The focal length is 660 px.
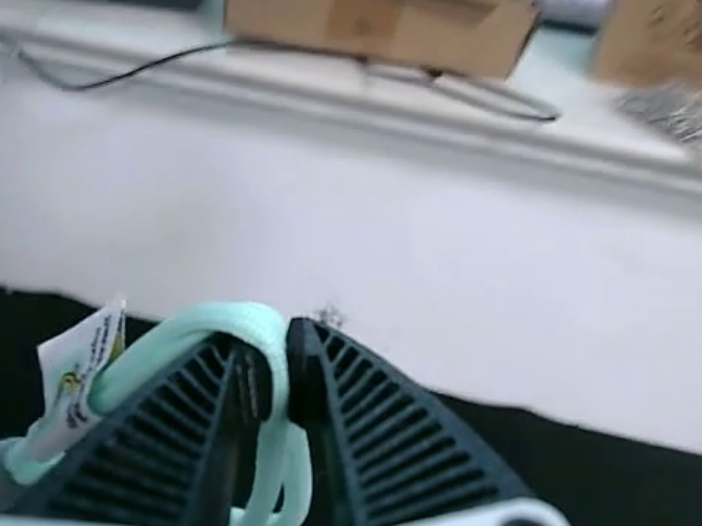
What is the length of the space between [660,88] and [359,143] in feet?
0.634

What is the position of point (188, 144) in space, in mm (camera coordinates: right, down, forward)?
(-115, -84, 465)

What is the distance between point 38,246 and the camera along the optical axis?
1.828ft

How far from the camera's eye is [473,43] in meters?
0.398

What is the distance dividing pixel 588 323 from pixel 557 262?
6.3 cm

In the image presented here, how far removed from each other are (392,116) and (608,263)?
0.188 metres

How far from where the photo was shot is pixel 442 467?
9.2 cm

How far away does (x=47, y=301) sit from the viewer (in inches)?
23.51

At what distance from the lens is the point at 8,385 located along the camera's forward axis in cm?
52.2

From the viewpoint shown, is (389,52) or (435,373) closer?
(389,52)

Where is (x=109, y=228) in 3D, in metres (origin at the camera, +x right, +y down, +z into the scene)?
(-0.195, -0.028, 0.530)

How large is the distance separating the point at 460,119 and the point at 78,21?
0.249 m

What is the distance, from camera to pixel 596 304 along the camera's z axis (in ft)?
1.613

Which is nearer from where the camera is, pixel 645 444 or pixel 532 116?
pixel 532 116

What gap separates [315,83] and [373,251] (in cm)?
14.8

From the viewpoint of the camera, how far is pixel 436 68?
41.1cm

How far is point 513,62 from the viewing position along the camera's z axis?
0.410 metres

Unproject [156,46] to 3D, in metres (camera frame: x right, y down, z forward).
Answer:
(-0.121, -0.134, 0.403)

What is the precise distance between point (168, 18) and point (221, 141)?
0.288 feet

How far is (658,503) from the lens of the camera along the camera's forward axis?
50.6cm
